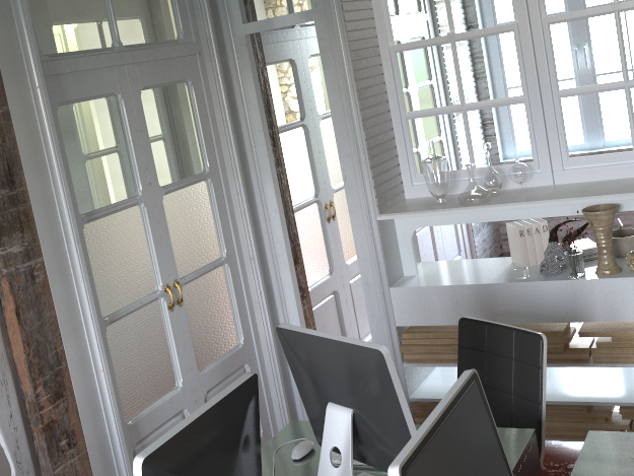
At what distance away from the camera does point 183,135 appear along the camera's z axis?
404cm

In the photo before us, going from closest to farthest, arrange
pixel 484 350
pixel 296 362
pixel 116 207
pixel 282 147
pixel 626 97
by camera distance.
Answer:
pixel 296 362
pixel 484 350
pixel 116 207
pixel 626 97
pixel 282 147

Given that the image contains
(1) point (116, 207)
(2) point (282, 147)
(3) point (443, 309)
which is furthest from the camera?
(2) point (282, 147)

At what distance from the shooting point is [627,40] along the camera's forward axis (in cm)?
379

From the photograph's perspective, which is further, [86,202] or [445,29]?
[445,29]

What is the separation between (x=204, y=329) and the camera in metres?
4.10

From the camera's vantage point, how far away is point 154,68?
3865mm

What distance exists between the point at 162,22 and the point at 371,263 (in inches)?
57.3

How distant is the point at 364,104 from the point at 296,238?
872 mm

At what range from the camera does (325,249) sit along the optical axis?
516 centimetres

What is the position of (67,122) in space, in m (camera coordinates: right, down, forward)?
(-0.95, -0.44, 3.41)

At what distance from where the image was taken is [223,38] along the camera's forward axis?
4.26 metres

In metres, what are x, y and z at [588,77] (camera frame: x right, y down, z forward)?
(1.19, -0.70, 3.91)

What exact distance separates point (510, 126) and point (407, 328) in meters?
1.08

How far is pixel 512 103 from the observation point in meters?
4.07

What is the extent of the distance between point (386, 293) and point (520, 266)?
63 centimetres

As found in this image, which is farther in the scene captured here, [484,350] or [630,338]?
[630,338]

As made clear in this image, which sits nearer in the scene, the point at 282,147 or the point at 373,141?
the point at 373,141

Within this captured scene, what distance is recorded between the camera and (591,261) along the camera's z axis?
4035mm

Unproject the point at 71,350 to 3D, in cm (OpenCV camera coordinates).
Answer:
(-89, 41, 328)

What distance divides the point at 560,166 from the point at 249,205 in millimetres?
1464

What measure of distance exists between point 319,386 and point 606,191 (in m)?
1.76

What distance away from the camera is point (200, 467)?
6.85ft
